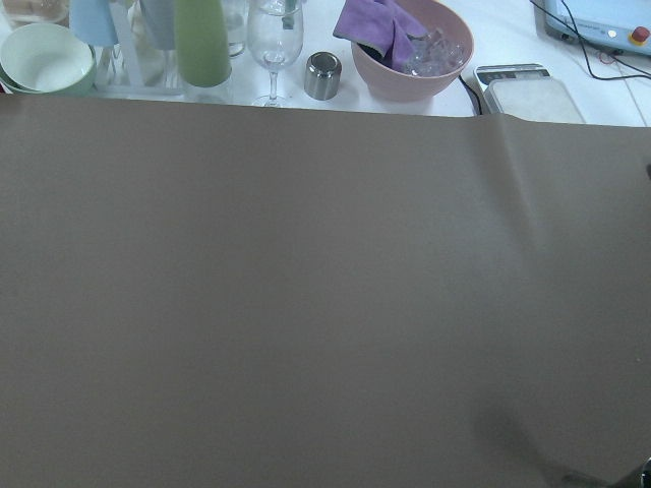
In camera coordinates, the spot at <575, 160> has a depth of 25.3 inches.
The camera is separated from the spot at <26, 294> by 18.2 inches.
Checking the spot at <212, 367> against the spot at <478, 279>, the farther from the camera turns out to be the spot at <478, 279>.
Of the spot at <379, 44> and the spot at <571, 262>, the one nearer the lens is the spot at <571, 262>.
